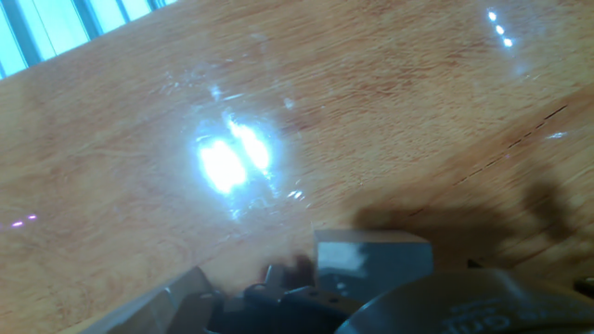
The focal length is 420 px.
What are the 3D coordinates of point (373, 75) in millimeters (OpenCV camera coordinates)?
(47, -62, 281)

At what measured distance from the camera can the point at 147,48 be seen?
0.280 meters

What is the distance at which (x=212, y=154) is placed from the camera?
10.92 inches

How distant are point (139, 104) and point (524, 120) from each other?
256 mm

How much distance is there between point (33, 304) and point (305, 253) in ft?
0.587

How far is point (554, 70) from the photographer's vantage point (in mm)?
282

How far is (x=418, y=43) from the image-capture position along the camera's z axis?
0.282 metres

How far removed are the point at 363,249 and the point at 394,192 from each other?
8.0cm

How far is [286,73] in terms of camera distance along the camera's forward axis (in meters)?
0.280

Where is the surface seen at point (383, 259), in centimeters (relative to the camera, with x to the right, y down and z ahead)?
(4.0, 4.5, 20.9)

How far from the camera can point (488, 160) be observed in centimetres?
27.9

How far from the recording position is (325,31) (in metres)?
0.282

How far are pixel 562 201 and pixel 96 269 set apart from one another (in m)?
0.308

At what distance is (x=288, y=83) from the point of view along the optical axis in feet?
0.919

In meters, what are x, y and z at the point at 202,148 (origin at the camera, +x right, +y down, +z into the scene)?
(-0.066, -0.013, 0.278)

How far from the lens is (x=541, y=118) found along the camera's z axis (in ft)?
0.921

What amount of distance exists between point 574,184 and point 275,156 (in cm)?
19.9

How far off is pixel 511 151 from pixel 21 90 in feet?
1.072
